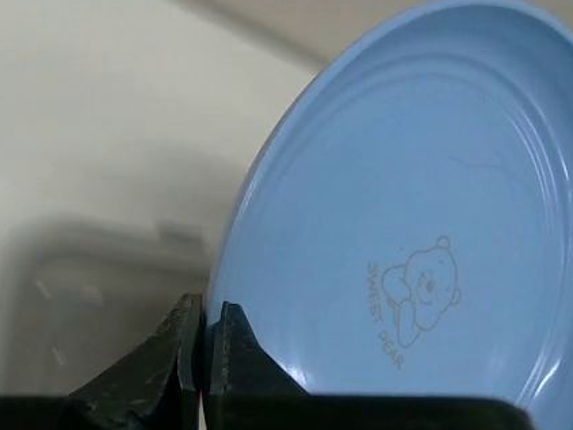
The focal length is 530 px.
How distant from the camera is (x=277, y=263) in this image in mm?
159

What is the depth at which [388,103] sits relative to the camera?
0.174 metres

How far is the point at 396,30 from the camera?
159 millimetres

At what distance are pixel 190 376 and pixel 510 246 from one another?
16.3 cm

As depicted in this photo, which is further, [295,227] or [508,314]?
[508,314]

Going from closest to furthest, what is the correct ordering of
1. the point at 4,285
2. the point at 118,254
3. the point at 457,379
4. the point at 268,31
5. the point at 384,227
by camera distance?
the point at 384,227, the point at 457,379, the point at 4,285, the point at 118,254, the point at 268,31

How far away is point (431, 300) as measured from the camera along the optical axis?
0.199m

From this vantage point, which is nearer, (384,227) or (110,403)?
(110,403)

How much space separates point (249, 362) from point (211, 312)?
3.8 centimetres

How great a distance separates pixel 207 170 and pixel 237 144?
0.144 ft

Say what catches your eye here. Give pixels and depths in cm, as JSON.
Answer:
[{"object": "blue plate", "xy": [435, 232], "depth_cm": 19.6}]

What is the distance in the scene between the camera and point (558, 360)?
0.240m

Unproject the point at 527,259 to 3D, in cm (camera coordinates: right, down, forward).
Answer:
(9.8, 1.9, 22.7)

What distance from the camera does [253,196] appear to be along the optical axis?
146mm

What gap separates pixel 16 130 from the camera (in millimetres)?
385

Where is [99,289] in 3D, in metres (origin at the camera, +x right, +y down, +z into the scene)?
(-0.148, 0.059, 0.405)

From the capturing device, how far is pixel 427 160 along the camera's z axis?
0.622 feet

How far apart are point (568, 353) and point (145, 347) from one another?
0.210m
